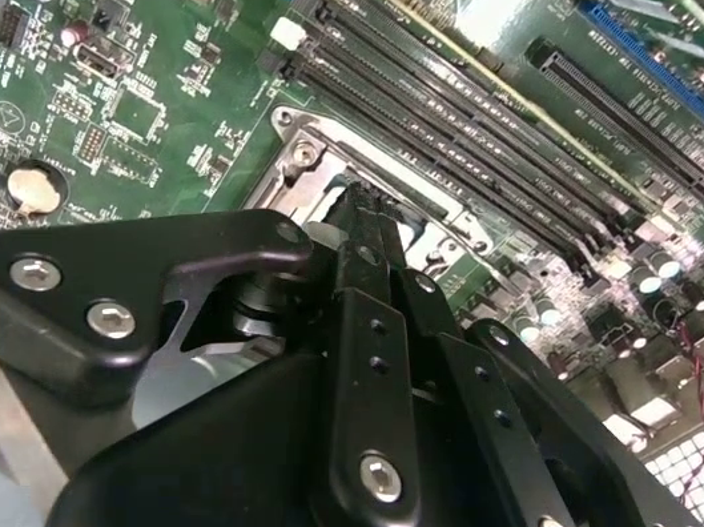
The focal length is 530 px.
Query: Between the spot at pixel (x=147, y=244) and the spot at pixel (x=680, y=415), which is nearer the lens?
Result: the spot at pixel (x=147, y=244)
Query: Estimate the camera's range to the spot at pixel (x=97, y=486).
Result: ~0.054 meters
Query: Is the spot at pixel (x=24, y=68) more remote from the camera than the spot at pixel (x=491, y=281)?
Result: no
